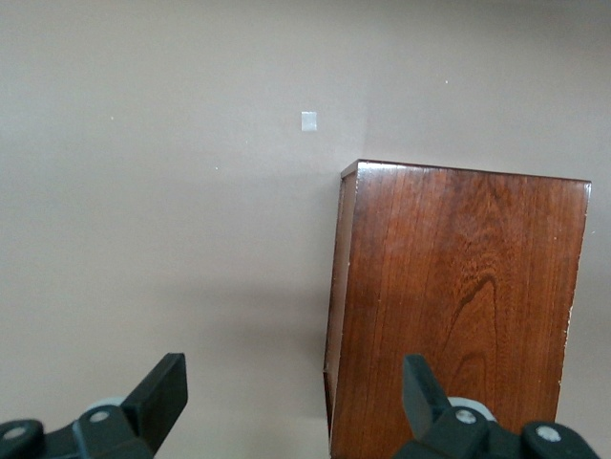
Input: Estimate depth: the box near (458, 296). Tell me briefly.
Output: The estimated depth of the box near (458, 296) from the camera is 40.6 centimetres.
Input: camera to point (61, 163) distance pls
Tell me briefly.
Output: The distance from the camera to point (61, 163) is 59.0 centimetres.
Input: How much is the distance from point (124, 135) to the box near (458, 296)? Tell me briefly.
Output: distance from point (124, 135) to the box near (458, 296) is roughly 54.3 centimetres
Input: In terms of depth, which comes first from the camera: point (164, 228) or point (540, 277)? Tell me briefly.
Output: Of the two, point (164, 228) and point (540, 277), the one nearest the camera is point (540, 277).
